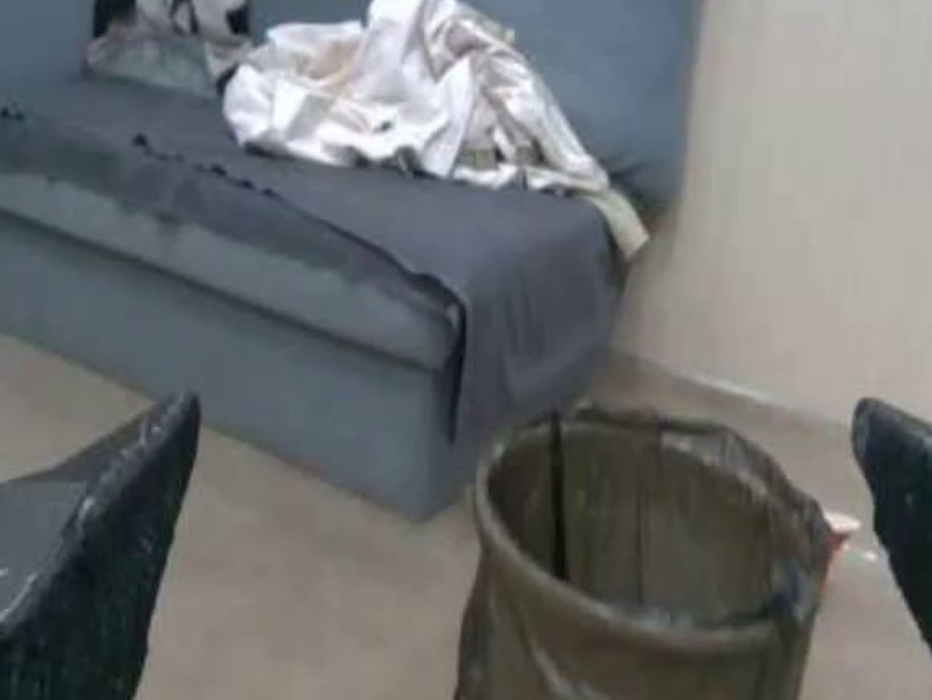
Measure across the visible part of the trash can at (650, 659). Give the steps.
Physical size ≈ 22.7 cm
Edges: (461, 641), (801, 674)
Apparent size = √((801 - 461)² + (674 - 641)²) = 342 px
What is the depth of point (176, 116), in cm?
139.3
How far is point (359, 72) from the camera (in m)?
1.282
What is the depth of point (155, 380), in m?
1.222
